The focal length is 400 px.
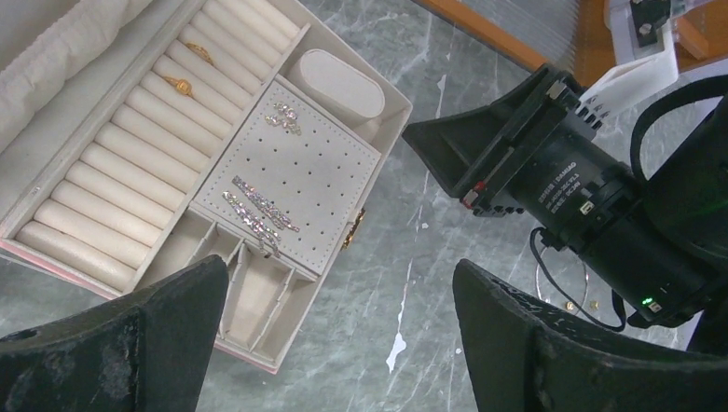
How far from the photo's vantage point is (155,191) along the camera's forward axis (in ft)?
0.790

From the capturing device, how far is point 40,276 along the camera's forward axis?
262mm

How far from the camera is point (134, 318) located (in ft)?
0.276

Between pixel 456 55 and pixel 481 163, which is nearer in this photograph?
pixel 481 163

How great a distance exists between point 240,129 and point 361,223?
16.1 centimetres

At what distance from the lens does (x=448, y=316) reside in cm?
43.4

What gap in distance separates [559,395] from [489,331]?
3.6cm

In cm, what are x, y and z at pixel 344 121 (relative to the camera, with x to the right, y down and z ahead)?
(-1.5, -6.3, 30.4)

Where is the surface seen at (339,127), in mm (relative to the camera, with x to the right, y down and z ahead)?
(-18, -58, 298)

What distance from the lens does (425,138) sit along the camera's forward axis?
307mm

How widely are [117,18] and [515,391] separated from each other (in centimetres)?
23.7

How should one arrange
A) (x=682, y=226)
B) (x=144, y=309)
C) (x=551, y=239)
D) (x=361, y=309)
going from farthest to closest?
1. (x=361, y=309)
2. (x=551, y=239)
3. (x=682, y=226)
4. (x=144, y=309)

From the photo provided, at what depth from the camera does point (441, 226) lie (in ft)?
1.446

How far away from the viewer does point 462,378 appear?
1.429 ft

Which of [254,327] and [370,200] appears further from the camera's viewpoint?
[370,200]

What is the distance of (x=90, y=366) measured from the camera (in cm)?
7.0

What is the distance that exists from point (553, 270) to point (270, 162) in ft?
1.376

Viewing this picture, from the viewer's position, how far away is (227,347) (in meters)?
0.242

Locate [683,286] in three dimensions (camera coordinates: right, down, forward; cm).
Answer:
(16.1, 4.1, 20.3)

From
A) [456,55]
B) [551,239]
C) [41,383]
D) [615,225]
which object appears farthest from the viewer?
[456,55]

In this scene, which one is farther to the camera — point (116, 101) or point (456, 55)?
point (456, 55)

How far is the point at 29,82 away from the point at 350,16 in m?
0.302

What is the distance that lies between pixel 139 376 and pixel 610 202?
0.763ft
